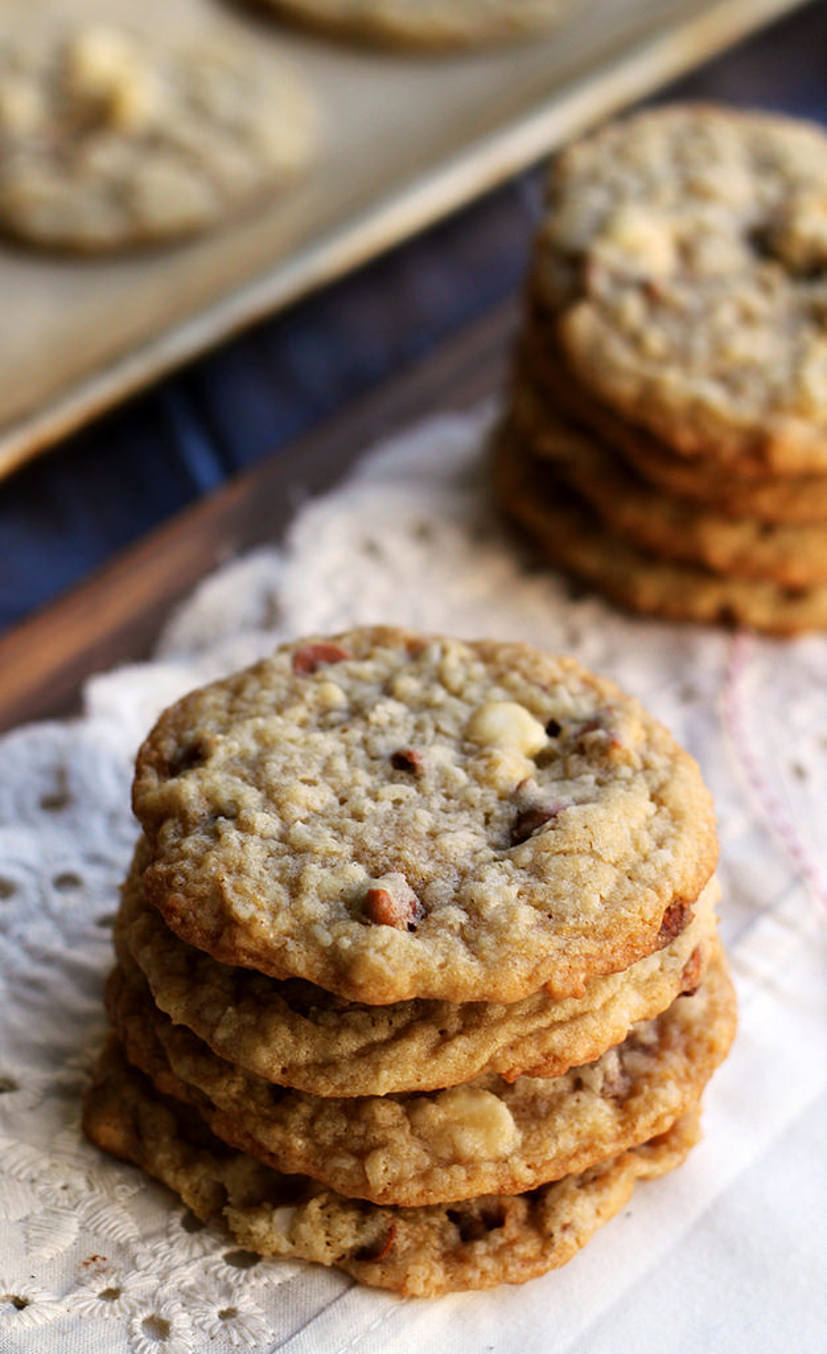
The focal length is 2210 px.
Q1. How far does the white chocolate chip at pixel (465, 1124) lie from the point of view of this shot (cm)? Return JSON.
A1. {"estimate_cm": 28}

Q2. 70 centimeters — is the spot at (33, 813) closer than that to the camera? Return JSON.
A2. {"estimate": true}

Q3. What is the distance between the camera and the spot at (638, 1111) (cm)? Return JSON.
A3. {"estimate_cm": 29}

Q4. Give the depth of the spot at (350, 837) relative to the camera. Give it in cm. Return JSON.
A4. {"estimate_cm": 28}

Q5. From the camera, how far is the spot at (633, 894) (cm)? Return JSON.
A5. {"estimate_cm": 28}

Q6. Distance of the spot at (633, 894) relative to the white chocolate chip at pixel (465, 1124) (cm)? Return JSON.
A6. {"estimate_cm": 4}

